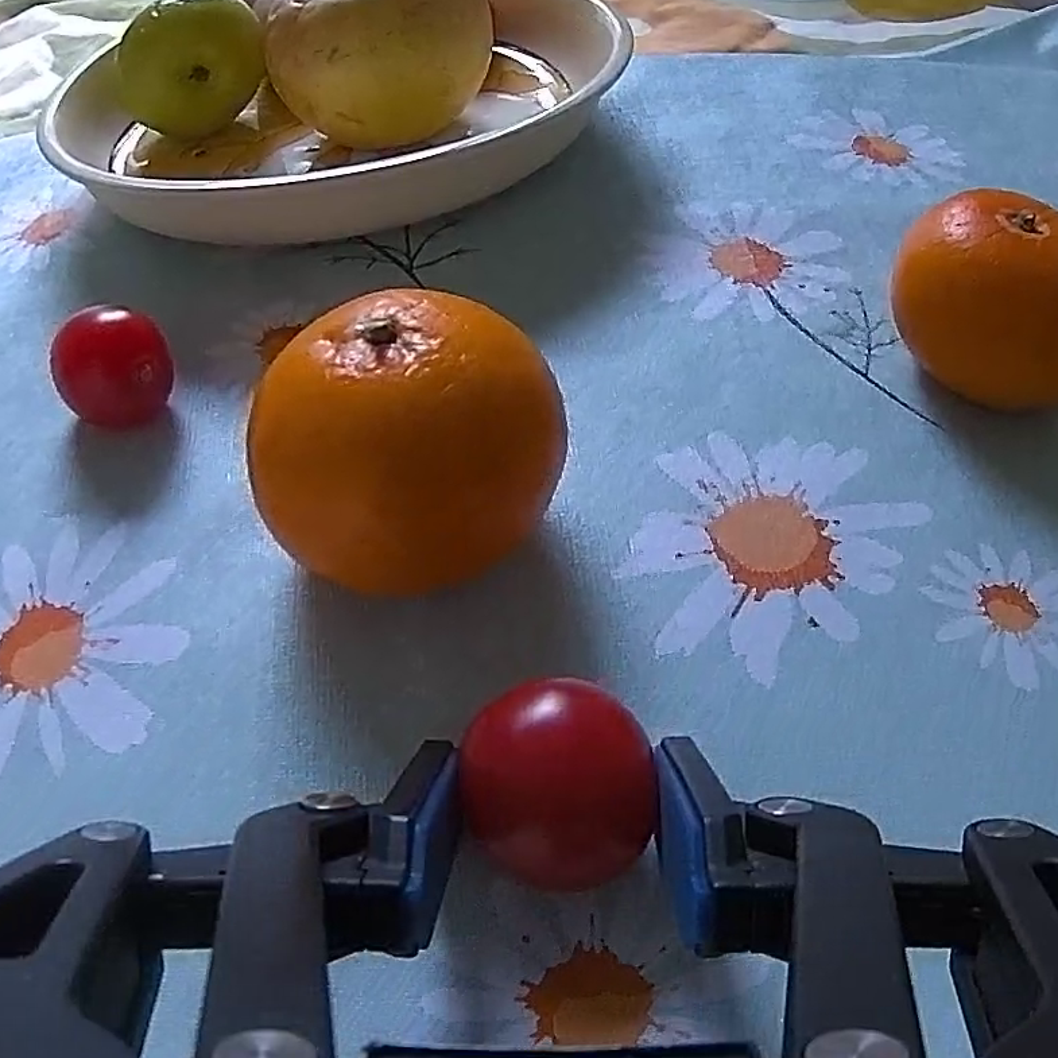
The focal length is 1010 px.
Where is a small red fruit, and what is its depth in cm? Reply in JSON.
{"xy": [557, 782], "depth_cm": 13.6}
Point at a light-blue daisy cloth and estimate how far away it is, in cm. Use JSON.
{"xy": [779, 534], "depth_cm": 20.6}
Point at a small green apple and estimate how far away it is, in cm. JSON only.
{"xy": [189, 59], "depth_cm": 28.6}
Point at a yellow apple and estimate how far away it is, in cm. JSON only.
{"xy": [382, 45], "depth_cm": 26.0}
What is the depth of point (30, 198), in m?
0.311
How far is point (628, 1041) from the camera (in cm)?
13.9
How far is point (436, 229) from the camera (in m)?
0.283
